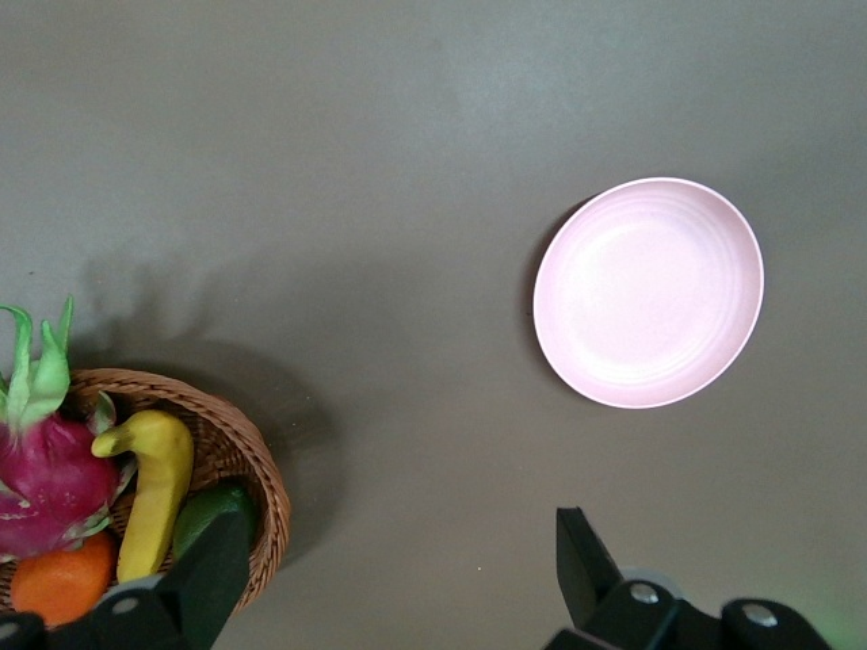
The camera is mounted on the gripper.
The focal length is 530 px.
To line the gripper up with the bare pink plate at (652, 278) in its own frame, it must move 7 centimetres up.
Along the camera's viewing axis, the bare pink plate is 45 centimetres out.
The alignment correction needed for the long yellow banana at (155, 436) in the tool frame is 20 centimetres left and 5 centimetres down.
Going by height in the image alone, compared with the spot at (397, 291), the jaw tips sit lower.
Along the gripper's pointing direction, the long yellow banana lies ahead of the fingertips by 22 centimetres.
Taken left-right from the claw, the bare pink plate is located 20 centimetres right.
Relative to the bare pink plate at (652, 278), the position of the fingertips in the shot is lower.
